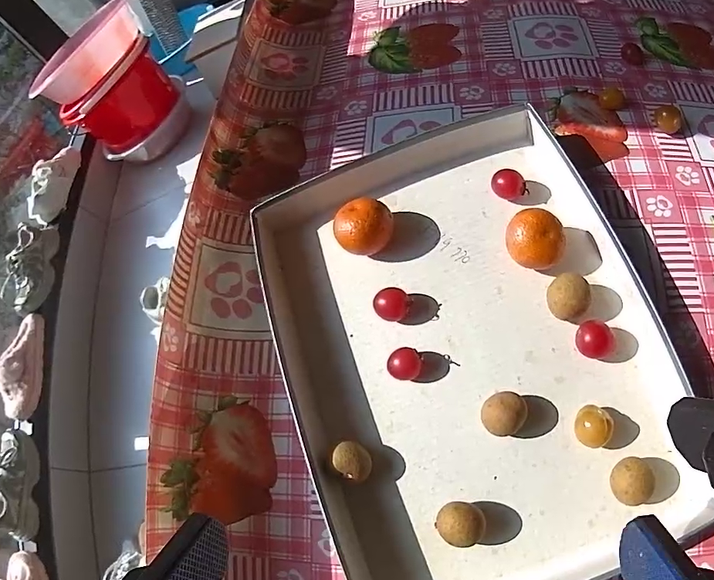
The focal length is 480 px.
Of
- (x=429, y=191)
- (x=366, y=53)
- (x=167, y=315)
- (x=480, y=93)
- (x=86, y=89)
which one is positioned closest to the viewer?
(x=167, y=315)

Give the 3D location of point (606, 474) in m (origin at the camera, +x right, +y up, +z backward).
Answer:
(0.140, -0.100, -0.227)

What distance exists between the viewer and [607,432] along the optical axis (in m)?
0.221

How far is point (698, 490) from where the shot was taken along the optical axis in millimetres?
204

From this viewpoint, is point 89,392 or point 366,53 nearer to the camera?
point 366,53

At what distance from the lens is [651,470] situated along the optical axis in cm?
20.4

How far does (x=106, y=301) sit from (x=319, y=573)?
1197 millimetres

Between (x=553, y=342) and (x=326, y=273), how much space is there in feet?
0.518

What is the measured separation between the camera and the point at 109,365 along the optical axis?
113.1cm

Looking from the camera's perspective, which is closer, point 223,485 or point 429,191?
point 223,485

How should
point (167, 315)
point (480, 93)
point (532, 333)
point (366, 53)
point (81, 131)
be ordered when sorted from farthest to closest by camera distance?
point (81, 131) > point (366, 53) > point (480, 93) > point (167, 315) > point (532, 333)

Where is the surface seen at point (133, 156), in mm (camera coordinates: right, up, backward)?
(-703, 442, -1352)

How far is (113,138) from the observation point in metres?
1.292

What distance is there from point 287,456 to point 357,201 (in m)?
0.170

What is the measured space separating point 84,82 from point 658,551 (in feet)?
4.749

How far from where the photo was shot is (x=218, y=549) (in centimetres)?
10.4

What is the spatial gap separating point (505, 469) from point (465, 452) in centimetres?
2.5

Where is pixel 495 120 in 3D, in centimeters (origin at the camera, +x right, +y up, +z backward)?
(9.2, 12.2, -31.3)

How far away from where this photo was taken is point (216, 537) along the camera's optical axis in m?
0.104

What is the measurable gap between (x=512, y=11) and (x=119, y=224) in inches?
50.07

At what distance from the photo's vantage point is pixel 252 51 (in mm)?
429

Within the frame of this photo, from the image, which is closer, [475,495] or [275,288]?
[475,495]

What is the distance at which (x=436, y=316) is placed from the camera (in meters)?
0.294
